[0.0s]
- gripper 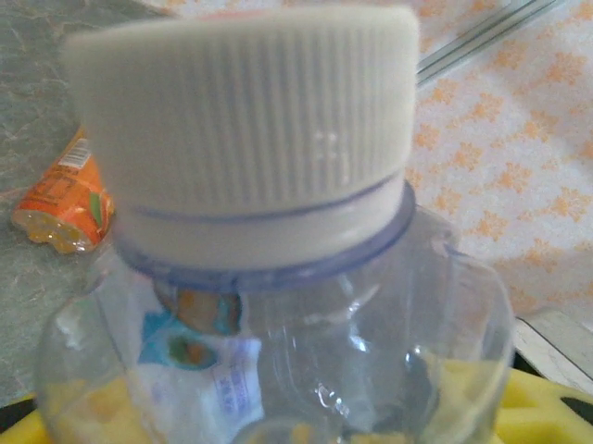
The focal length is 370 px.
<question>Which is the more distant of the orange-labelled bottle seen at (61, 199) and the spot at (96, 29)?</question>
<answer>The spot at (96, 29).</answer>
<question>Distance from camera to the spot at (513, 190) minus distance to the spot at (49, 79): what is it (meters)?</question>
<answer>0.292 meters.</answer>
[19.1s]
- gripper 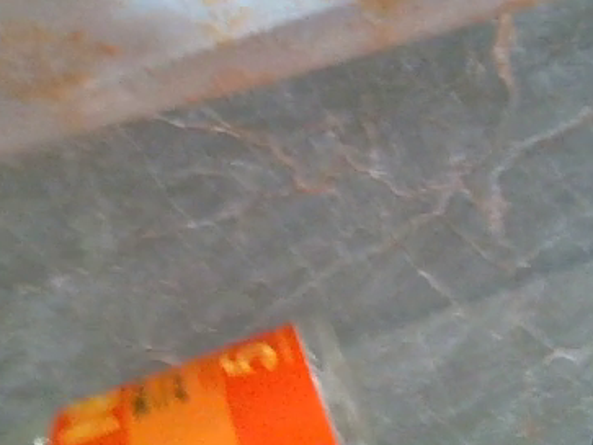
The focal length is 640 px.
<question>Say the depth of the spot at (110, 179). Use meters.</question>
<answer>0.258 meters.</answer>
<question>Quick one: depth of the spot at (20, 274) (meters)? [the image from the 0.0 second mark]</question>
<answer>0.290 meters.</answer>
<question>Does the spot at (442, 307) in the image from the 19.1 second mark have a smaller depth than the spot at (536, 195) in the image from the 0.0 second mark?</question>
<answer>Yes.</answer>
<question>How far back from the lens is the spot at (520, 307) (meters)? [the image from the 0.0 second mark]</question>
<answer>0.635 meters.</answer>
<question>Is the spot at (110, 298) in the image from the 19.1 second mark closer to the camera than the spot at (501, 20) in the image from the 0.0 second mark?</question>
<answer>Yes.</answer>
